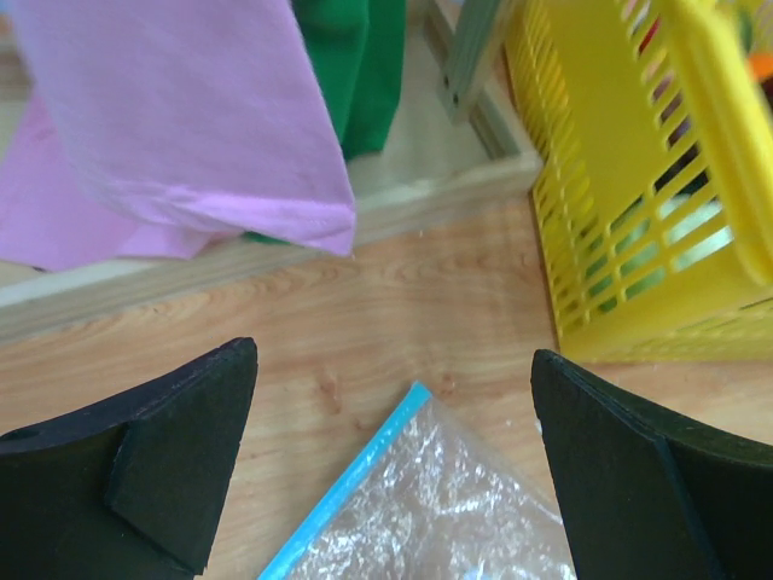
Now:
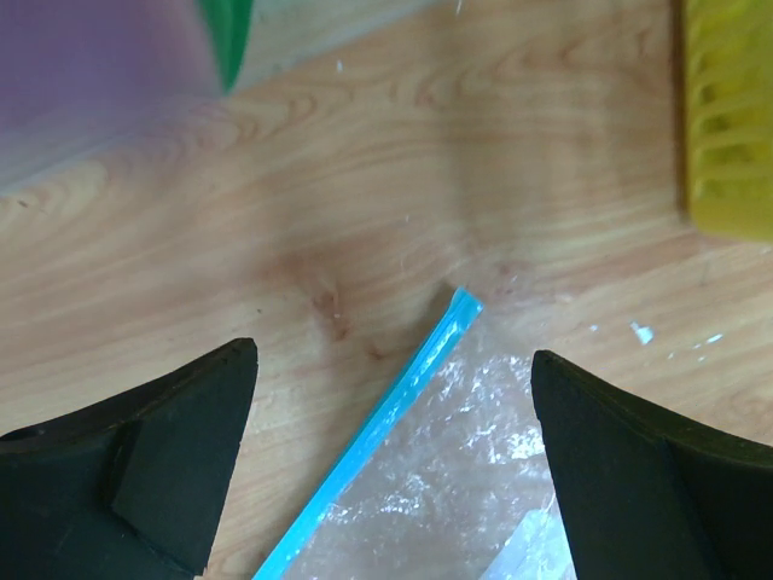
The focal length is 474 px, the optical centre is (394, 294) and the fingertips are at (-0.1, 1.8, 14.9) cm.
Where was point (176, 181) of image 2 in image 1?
[249, 307]
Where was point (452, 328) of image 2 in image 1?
[411, 405]
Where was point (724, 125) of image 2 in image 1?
[565, 293]
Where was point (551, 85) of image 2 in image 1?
[473, 275]
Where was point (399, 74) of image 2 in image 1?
[386, 263]
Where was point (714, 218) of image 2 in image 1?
[571, 346]
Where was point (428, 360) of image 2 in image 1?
[394, 425]
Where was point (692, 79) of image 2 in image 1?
[549, 274]
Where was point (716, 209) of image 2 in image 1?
[571, 341]
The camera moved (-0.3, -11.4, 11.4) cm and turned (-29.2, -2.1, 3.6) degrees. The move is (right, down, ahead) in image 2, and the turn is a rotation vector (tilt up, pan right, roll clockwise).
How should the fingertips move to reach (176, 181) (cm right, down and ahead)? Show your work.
Same point in image 1: (249, 307)
Lens distortion: small
Without the rotation = (249, 307) rotated by (29.2, 2.1, -3.6) degrees = (245, 58)
Shift in y = 58 - 181 = -123 px
Pixels from centre = 58 - 294 = -236 px
Depth = (focal length · move down - pixels from centre · move ahead) / shift = (474 · (-11.4) - (-236) · 11.4) / (-123) = (-5403.6 - (-2690.4)) / (-123) = -2713.2 / (-123) = 22.1 cm
Right of the camera = (x - centre x) · depth / focal length = (176 - 394) · 22.1 / 474 = -10.2 cm
Down from the camera = (y - centre y) · depth / focal length = (181 - 294) · 22.1 / 474 = -5.3 cm
From the fingertips = (right, down, depth) - fingertips = (-10.2, -5.3, 22.1) - (-0.1, 1.8, 14.9) = (-10.1, -7.1, 7.2) cm
Between the fingers? no
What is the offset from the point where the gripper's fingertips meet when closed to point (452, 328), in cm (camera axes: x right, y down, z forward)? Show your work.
Same point in image 1: (411, 405)
Lens distortion: small
Without the rotation = (411, 405) rotated by (29.2, 2.1, -3.6) degrees = (428, 156)
Shift in y = 156 - 328 = -172 px
Pixels from centre = 156 - 294 = -138 px
Depth = (focal length · move down - pixels from centre · move ahead) / shift = (474 · (-11.4) - (-138) · 11.4) / (-172) = (-5403.6 - (-1573.2)) / (-172) = -3830.4 / (-172) = 22.3 cm
Right of the camera = (x - centre x) · depth / focal length = (452 - 394) · 22.3 / 474 = 2.7 cm
Down from the camera = (y - centre y) · depth / focal length = (328 - 294) · 22.3 / 474 = 1.6 cm
From the fingertips = (right, down, depth) - fingertips = (2.7, 1.6, 22.3) - (-0.1, 1.8, 14.9) = (2.8, -0.2, 7.4) cm
Between the fingers? no
